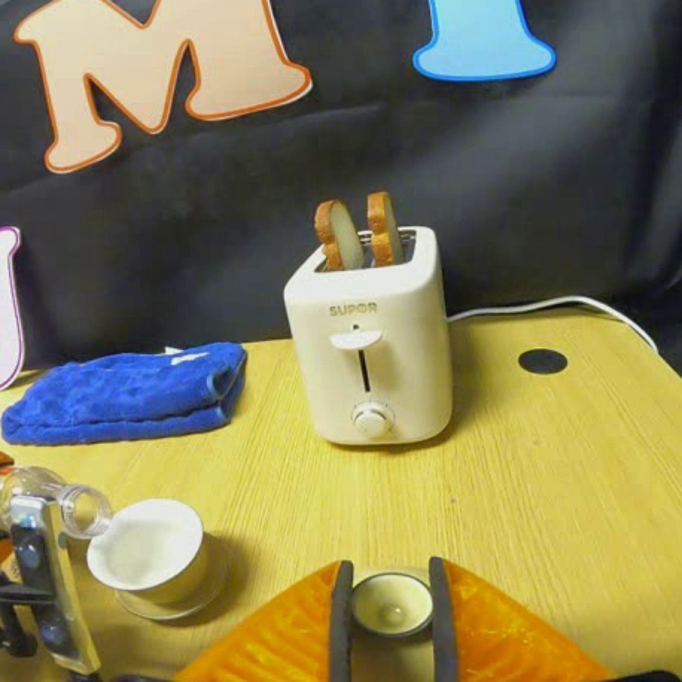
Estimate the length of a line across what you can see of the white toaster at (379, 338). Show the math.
Physical size ≈ 12.3 cm
Edges: (294, 349), (445, 330)
Size in the image = √((445 − 294)² + (349 − 330)²) = 152 px
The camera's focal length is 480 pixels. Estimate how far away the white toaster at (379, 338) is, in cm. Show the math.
Distance = focal length × physical size / size in the image = 480 × 12.3 / 152 = 38.8 cm
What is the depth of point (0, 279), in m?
0.624
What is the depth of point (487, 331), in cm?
61.8
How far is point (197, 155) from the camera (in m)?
0.537
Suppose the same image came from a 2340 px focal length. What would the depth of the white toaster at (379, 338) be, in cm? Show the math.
Distance = focal length × physical size / size in the image = 2340 × 12.3 / 152 = 189.4 cm
